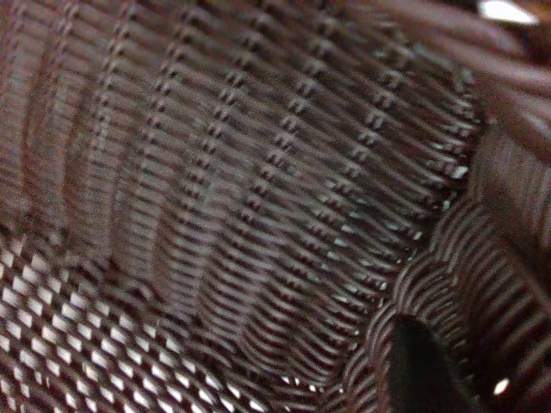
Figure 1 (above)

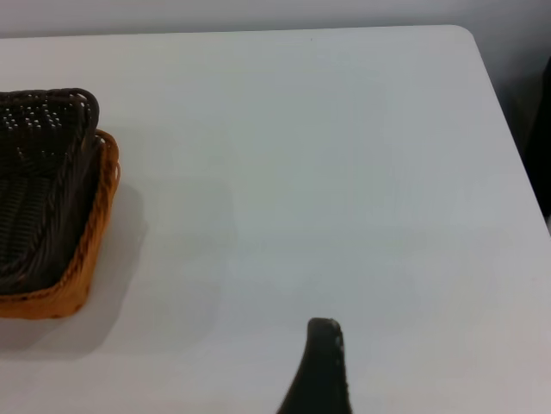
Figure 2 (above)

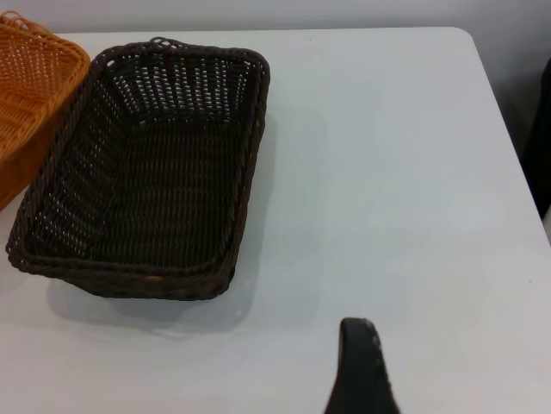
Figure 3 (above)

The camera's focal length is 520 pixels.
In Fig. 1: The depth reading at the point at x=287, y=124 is 7.9 inches.
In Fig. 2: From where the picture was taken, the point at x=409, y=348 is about 19.3 inches away.
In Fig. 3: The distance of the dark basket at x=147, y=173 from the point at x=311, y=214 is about 8.4 inches.
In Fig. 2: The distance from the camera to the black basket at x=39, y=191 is 23.1 inches.
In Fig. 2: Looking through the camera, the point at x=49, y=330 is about 20.2 inches away.
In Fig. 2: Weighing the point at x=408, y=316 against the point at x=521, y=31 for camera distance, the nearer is the point at x=408, y=316.
